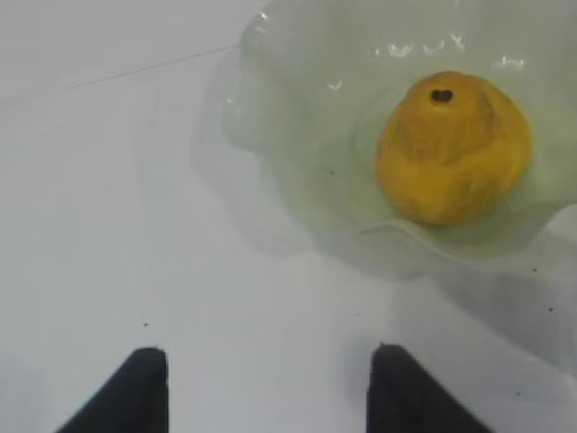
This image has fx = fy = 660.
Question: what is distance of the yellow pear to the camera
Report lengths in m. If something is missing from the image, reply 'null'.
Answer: About 0.298 metres.

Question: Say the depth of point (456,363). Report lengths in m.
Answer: About 0.311 metres.

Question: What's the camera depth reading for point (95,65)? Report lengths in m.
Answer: About 0.459 metres.

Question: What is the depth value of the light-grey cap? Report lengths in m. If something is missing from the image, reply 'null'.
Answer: null

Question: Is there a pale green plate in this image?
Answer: Yes.

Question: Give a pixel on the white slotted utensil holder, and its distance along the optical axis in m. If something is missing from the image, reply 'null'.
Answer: null

